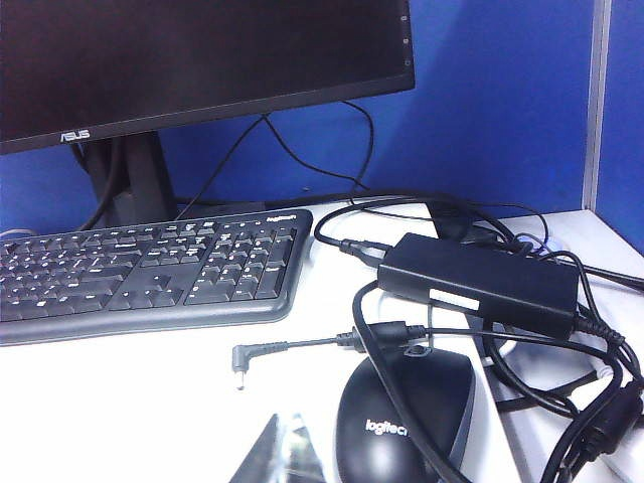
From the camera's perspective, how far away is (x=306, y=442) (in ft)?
0.79

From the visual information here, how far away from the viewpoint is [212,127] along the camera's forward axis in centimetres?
56.1

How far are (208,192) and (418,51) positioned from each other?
0.31 m

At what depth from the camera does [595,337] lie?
32.6 cm

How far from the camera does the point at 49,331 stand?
14.64 inches

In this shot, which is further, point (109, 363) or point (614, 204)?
point (614, 204)

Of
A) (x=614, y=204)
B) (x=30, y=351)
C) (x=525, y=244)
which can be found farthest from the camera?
(x=614, y=204)

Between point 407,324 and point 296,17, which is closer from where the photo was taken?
point 407,324

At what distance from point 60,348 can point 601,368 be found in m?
0.40

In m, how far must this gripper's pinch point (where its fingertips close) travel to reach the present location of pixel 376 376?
0.14

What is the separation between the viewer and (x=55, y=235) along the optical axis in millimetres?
499

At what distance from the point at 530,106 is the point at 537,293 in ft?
1.01

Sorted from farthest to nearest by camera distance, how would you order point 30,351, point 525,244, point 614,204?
point 614,204 → point 525,244 → point 30,351

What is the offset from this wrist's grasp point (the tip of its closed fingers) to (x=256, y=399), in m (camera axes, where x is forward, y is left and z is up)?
(0.179, 0.034, -0.059)

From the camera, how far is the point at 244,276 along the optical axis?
372mm

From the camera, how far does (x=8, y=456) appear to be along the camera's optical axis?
266 mm

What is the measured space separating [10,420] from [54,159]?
391 millimetres

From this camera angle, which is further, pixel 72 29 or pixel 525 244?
pixel 525 244

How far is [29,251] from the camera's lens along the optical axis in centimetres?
47.8

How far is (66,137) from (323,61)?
247mm

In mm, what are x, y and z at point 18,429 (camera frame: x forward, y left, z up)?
(287, 194, -119)

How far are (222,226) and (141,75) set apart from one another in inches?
5.97

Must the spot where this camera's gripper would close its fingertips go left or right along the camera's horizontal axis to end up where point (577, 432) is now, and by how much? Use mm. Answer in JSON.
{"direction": "right", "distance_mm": 125}

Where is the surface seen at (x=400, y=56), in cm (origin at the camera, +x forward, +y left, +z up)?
(37.5, -6.0, 15.0)

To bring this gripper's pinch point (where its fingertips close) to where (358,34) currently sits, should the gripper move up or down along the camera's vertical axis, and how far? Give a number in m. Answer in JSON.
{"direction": "up", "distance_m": 0.202}

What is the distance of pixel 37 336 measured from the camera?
0.37 meters

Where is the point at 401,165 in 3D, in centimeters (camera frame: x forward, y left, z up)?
(57.1, -9.3, 9.3)
